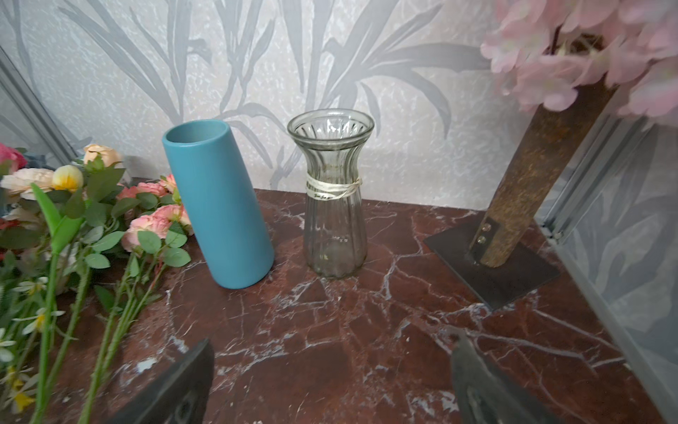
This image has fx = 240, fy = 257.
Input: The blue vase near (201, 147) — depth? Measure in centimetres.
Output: The blue vase near (201, 147) sits about 24.4 centimetres away.
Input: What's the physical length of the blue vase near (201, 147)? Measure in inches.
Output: 8.7 inches or so.
